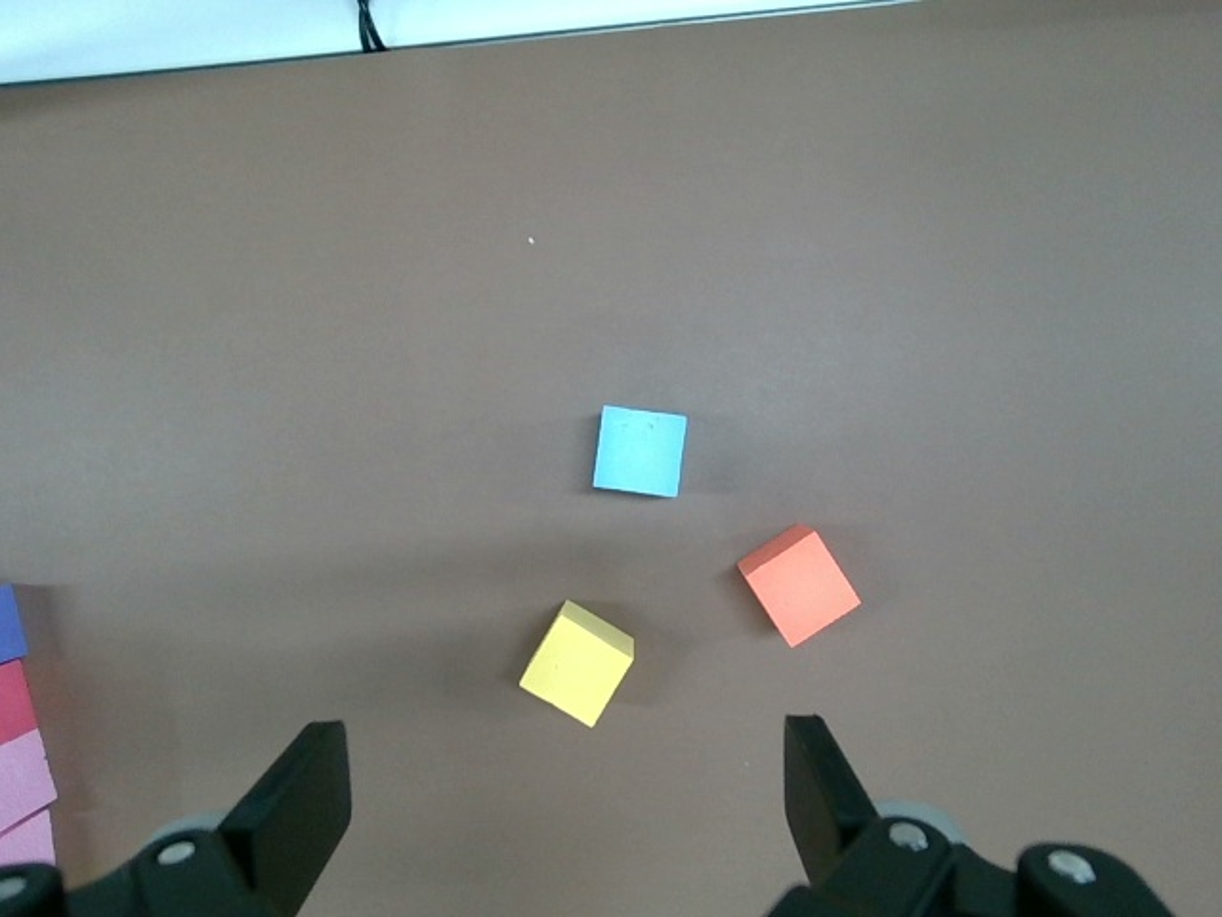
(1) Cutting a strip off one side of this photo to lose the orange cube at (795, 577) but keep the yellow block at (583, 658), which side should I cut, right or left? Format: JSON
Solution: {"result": "right"}
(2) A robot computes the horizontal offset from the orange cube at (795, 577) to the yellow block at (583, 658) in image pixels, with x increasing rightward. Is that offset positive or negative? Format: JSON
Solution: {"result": "negative"}
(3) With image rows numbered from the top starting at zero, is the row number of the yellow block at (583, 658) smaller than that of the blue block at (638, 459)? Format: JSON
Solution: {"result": "no"}
